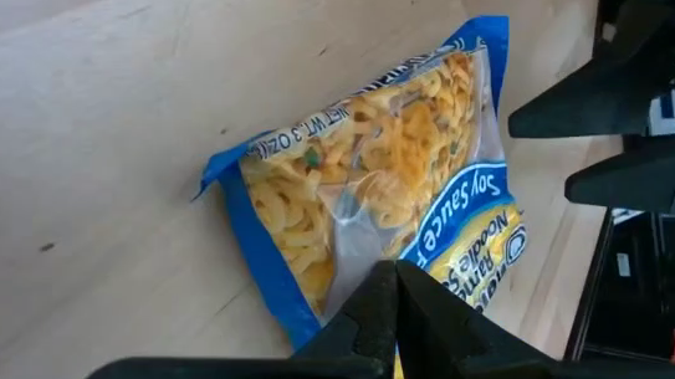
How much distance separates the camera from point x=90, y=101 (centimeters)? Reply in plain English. Point x=90, y=101 sits about 8.4 centimetres away.
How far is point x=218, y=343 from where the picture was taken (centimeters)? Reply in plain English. Point x=218, y=343 sits about 10.1 centimetres away.
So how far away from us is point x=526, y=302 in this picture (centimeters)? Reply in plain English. Its depth is about 22.9 centimetres.
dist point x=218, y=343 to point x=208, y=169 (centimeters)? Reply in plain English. Roughly 4.4 centimetres in a straight line.
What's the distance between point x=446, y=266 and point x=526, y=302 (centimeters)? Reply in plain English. My estimate is 14.6 centimetres.
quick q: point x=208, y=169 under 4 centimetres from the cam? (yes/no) No
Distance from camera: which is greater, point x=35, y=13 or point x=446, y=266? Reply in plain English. Point x=446, y=266, by depth.
